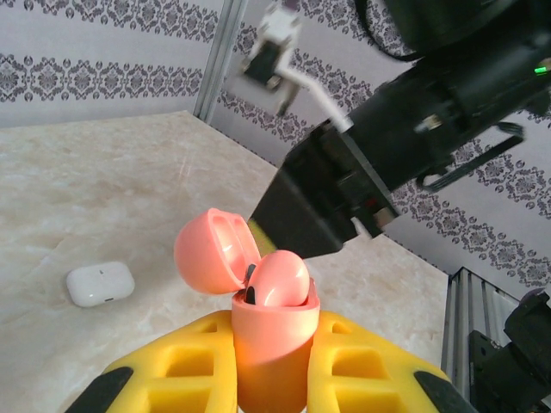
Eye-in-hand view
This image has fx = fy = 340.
<question>distance the closed white case at (x=100, y=285) and the spot at pixel (x=128, y=29)
Use m. Leave out the unit.</question>
<answer>0.502</answer>
<question>distance the coral charging case at (x=269, y=345) and the spot at pixel (x=223, y=113)
Use m. Leave out the unit.</question>
<answer>0.876</answer>
<question>distance the spot at pixel (x=251, y=343) and the spot at pixel (x=298, y=321)
Use m. Leave out the unit.</question>
<answer>0.011</answer>
<question>distance the spot at pixel (x=527, y=252) and the spot at pixel (x=67, y=246)
Use m. Leave out the unit.</question>
<answer>0.779</answer>
<question>Estimate the camera's range to the closed white case at (x=100, y=285). Use m. Leave out the unit.</question>
<answer>0.330</answer>
